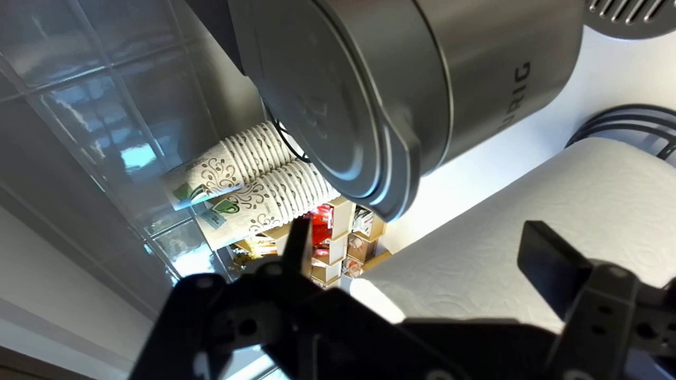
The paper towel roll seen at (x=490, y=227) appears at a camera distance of 11.7 inches.
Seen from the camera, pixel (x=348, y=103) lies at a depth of 6.3 inches.
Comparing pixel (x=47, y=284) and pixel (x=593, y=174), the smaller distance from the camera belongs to pixel (x=593, y=174).
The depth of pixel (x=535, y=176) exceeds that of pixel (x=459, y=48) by 7.6 inches.
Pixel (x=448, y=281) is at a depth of 10.4 inches.
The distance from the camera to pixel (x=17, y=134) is 20.8 inches.
